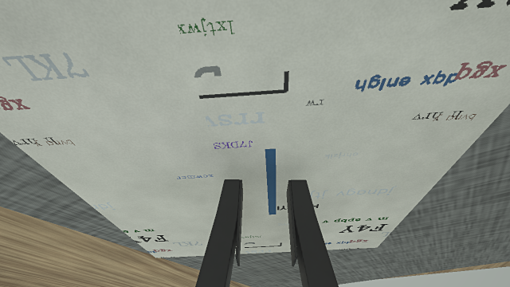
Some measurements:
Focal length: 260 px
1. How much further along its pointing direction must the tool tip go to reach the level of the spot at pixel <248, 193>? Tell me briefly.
0.9 cm along the approach axis.
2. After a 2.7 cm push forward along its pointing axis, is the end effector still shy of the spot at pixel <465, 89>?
no
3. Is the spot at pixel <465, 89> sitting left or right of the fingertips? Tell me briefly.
Looks like right.
